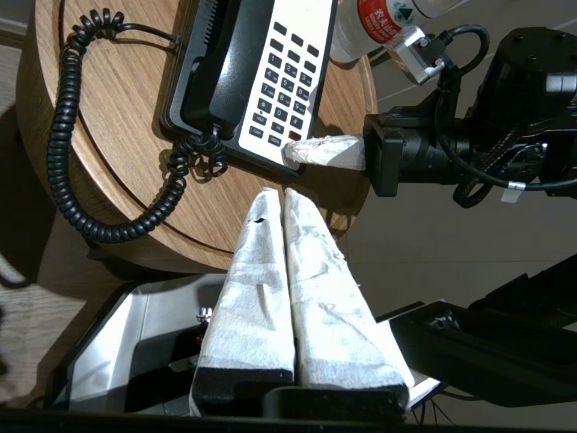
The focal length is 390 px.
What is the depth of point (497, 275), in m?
0.968
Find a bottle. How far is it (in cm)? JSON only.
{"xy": [369, 18], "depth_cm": 42.2}
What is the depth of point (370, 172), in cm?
35.8
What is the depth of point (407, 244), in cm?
116.9
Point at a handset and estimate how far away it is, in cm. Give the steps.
Position in the image: (225, 74)
Endpoints: (207, 55), (256, 71)
Span in the image = sqrt((256 - 207)^2 + (71 - 55)^2) = 52 px
Actual span ≈ 4.3 cm
Distance from the camera = focal length * actual span / span in the image = 390 * 4.3 / 52 = 32.2 cm
